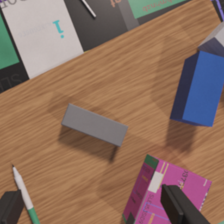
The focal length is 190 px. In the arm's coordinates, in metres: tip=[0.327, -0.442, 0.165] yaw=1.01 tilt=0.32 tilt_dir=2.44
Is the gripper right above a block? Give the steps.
Block: at (94, 125)
Going straight down, the gripper lands at: (86, 153)
Gap right in the image ≈ 0.010 m
Gap up in the image ≈ 0.033 m
Image right, in the arm's axes = (cos(yaw), sin(yaw)) = (cos(1.01), sin(1.01)) = (0.532, 0.847)
Image up, in the arm's axes = (-sin(yaw), cos(yaw)) = (-0.847, 0.532)
Move = gap right · image right + gap up · image up = 0.010 · (0.532, 0.847) + 0.033 · (-0.847, 0.532) = (-0.023, 0.026) m
Goal = tip + move = (0.327, -0.442) + (-0.023, 0.026) = (0.304, -0.416) m
Distance to move = √((-0.023)² + 0.026²) = 0.035 m
Lined up (within 0.02 m)? 0.035 ≥ 0.02, so no
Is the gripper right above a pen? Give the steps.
Pen: at (29, 204)
Going straight down, the gripper lands at: (86, 153)
Gap right in the image ≈ -0.065 m
Gap up in the image ≈ -0.053 m
Image right, in the arm's axes = (cos(yaw), sin(yaw)) = (cos(1.01), sin(1.01)) = (0.532, 0.847)
Image up, in the arm's axes = (-sin(yaw), cos(yaw)) = (-0.847, 0.532)
Move = gap right · image right + gap up · image up = -0.065 · (0.532, 0.847) + (-0.053) · (-0.847, 0.532) = (0.010, -0.083) m
Goal = tip + move = (0.327, -0.442) + (0.010, -0.083) = (0.337, -0.525) m
Distance to move = √(0.010² + (-0.083)²) = 0.084 m
Lined up (within 0.02 m)? 0.084 ≥ 0.02, so no
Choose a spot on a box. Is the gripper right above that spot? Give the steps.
Box: at (149, 207)
Going straight down, the gripper lands at: (86, 153)
Gap right in the image ≈ 0.061 m
Gap up in the image ≈ -0.050 m
Image right, in the arm's axes = (cos(yaw), sin(yaw)) = (cos(1.01), sin(1.01)) = (0.532, 0.847)
Image up, in the arm's axes = (-sin(yaw), cos(yaw)) = (-0.847, 0.532)
Move = gap right · image right + gap up · image up = 0.061 · (0.532, 0.847) + (-0.050) · (-0.847, 0.532) = (0.075, 0.025) m
Goal = tip + move = (0.327, -0.442) + (0.075, 0.025) = (0.402, -0.417) m
Distance to move = √(0.075² + 0.025²) = 0.079 m
Lined up (within 0.02 m)? 0.079 ≥ 0.02, so no
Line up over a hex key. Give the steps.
Hex key: at (85, 4)
Going straight down, the gripper lands at: (86, 153)
Gap right in the image ≈ 0.006 m
Gap up in the image ≈ 0.173 m
Image right, in the arm's axes = (cos(yaw), sin(yaw)) = (cos(1.01), sin(1.01)) = (0.532, 0.847)
Image up, in the arm's axes = (-sin(yaw), cos(yaw)) = (-0.847, 0.532)
Move = gap right · image right + gap up · image up = 0.006 · (0.532, 0.847) + 0.173 · (-0.847, 0.532) = (-0.143, 0.097) m
Goal = tip + move = (0.327, -0.442) + (-0.143, 0.097) = (0.184, -0.345) m
Distance to move = √((-0.143)² + 0.097²) = 0.173 m
Lined up before the move (within 0.02 m)? 0.173 ≥ 0.02, so no
